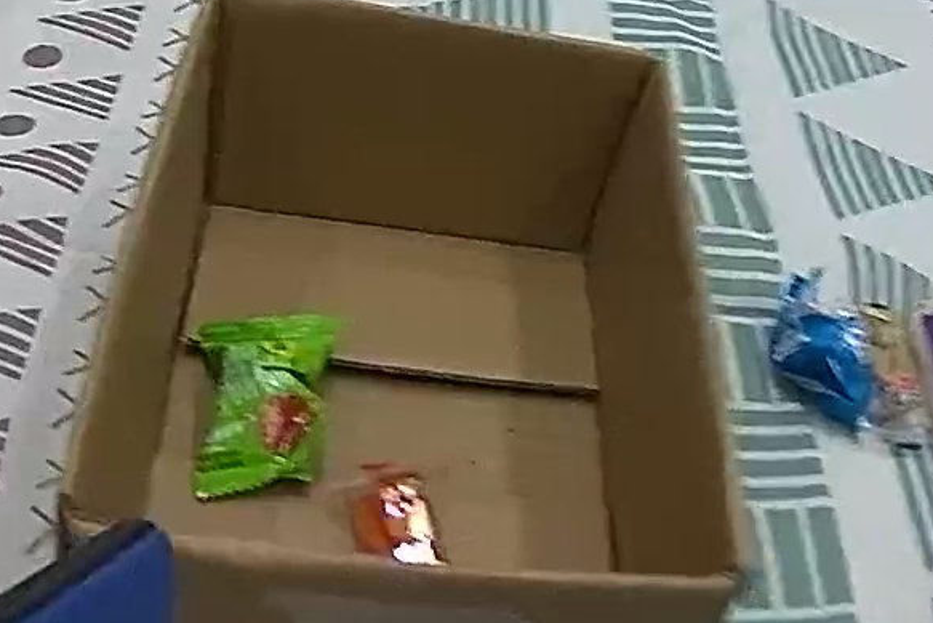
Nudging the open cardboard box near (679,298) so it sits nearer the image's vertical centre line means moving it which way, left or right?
left

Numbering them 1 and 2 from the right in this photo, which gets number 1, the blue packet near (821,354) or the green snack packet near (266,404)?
the blue packet

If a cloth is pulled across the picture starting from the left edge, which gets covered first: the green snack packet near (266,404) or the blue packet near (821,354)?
the green snack packet

